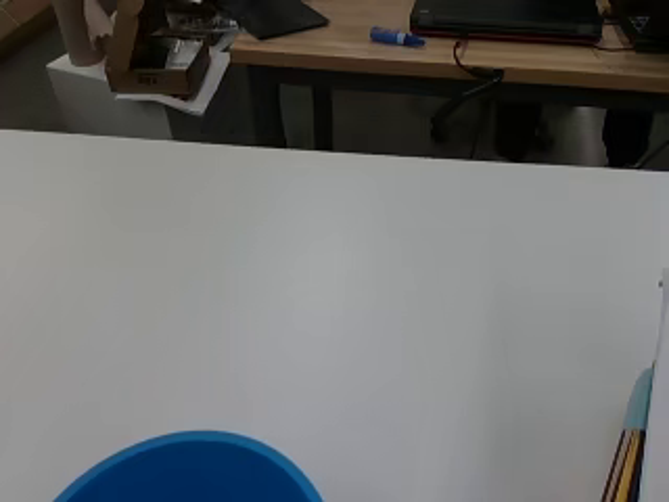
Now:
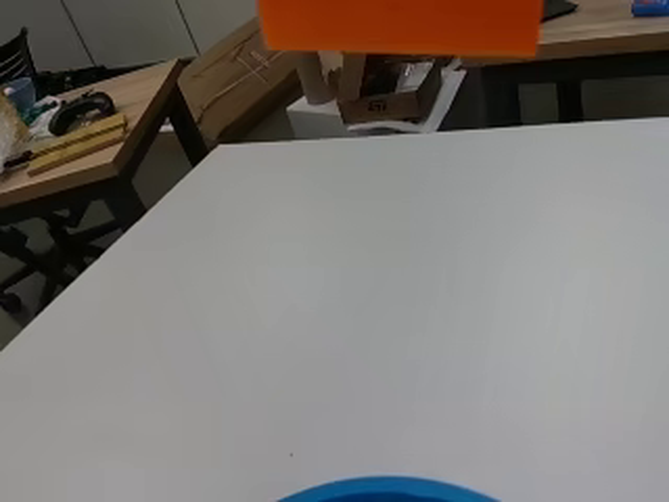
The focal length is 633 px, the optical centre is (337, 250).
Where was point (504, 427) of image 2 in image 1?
[260, 389]
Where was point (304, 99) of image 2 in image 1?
[66, 57]
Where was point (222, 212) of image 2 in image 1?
[9, 204]
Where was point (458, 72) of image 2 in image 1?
[225, 53]
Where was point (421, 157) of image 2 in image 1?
[199, 168]
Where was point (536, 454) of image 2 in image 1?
[279, 406]
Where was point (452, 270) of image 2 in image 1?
[225, 271]
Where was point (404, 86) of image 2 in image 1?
[174, 63]
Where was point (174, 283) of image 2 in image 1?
out of view
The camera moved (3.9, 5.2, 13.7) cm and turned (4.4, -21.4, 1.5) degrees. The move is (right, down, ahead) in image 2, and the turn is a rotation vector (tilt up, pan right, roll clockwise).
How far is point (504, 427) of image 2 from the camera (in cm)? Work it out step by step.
Same point in image 1: (260, 389)
Lens distortion: small
Without the rotation = (260, 389) rotated by (-4.4, 21.4, -1.5) degrees = (506, 445)
Shift in y = 445 − 427 = 18 px
Pixels from centre = 445 − 250 = 195 px
Depth = (focal length × move down − pixels from centre × move ahead) ÷ shift = (633 × 5.2 − 195 × 13.7) ÷ 18 = (3291.6 − 2671.5) ÷ 18 = 620.1 ÷ 18 = 34.5 cm
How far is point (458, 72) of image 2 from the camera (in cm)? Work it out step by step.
Same point in image 1: (225, 53)
Lens distortion: small
Without the rotation = (225, 53) rotated by (-4.4, 21.4, -1.5) degrees = (460, 105)
Shift in y = 105 − 72 = 33 px
Pixels from centre = 105 − 250 = -145 px
Depth = (focal length × move down − pixels from centre × move ahead) ÷ shift = (633 × 5.2 − (-145) × 13.7) ÷ 33 = (3291.6 − (-1986.5)) ÷ 33 = 5278.1 ÷ 33 = 159.9 cm
